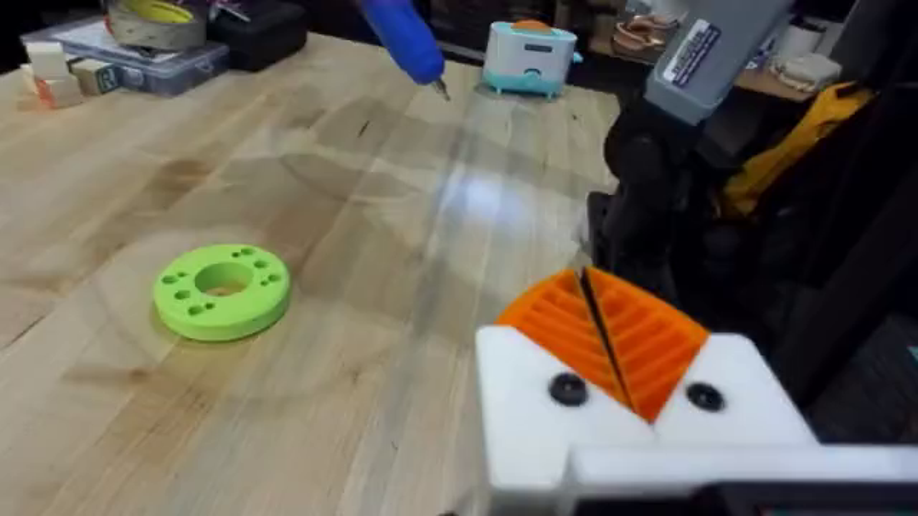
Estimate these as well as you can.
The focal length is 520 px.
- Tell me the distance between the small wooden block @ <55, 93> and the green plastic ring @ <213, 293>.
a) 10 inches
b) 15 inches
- b
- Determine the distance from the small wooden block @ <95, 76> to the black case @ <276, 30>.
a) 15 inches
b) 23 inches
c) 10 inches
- c
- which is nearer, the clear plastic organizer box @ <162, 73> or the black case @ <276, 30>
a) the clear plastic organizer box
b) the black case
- a
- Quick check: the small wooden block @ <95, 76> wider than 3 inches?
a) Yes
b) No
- b
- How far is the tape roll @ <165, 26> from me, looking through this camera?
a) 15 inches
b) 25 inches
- b
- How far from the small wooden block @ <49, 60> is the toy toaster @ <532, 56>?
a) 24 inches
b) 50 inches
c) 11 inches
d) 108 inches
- a
